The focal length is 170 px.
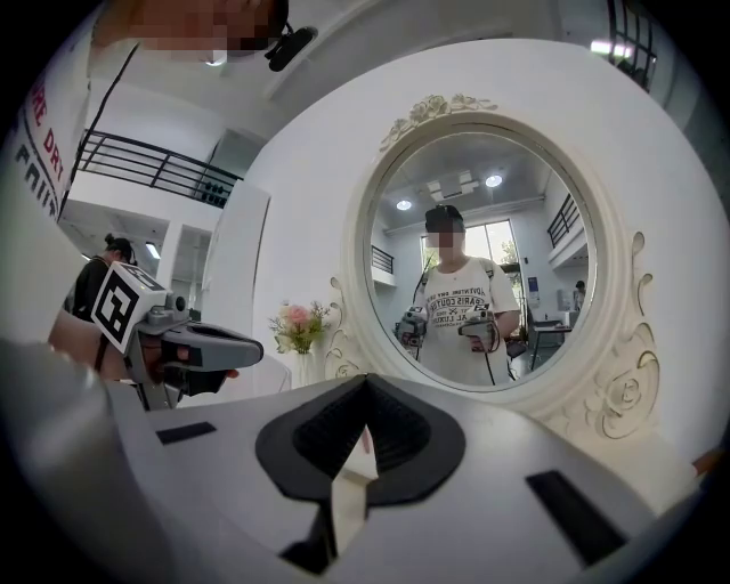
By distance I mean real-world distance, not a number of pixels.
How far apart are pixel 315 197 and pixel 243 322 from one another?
0.809m

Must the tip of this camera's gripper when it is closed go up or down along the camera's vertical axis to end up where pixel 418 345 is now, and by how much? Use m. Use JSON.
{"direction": "down", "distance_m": 0.052}

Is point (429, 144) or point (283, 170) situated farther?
point (283, 170)

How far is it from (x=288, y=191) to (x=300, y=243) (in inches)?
18.56

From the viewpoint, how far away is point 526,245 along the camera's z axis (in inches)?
8.96

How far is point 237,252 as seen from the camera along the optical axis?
89.5 cm

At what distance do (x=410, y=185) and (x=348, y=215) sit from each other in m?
0.173

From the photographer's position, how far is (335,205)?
50.5 centimetres

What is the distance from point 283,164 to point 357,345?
1.391 m

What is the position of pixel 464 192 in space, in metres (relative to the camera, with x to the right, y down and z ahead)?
(0.203, -0.202, 0.304)

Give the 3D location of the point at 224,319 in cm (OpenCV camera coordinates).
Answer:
(-79.6, 17.0, 79.7)

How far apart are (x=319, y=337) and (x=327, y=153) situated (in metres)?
0.736

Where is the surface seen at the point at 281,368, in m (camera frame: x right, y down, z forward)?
(-0.334, 0.309, 0.598)

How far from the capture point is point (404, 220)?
38.0cm

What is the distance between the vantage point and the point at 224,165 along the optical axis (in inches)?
107.46

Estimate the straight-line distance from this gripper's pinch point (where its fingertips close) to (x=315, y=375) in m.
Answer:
0.393

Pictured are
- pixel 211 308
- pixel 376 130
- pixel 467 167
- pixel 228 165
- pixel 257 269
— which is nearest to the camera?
pixel 467 167

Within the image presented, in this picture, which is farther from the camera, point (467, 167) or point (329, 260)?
point (329, 260)

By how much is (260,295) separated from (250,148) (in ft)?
15.507

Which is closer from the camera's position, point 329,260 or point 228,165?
point 329,260

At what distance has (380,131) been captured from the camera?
428 mm

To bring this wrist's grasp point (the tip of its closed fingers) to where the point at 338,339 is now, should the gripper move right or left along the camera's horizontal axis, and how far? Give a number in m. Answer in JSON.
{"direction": "left", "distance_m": 0.062}

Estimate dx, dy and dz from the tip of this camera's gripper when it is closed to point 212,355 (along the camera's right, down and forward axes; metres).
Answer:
(-0.141, 0.010, 0.021)

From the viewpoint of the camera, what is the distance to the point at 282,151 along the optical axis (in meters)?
1.210

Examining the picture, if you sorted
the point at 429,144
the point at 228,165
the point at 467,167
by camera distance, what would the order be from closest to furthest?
the point at 467,167 → the point at 429,144 → the point at 228,165

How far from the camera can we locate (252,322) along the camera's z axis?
91.5cm

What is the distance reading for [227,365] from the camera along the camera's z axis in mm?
136
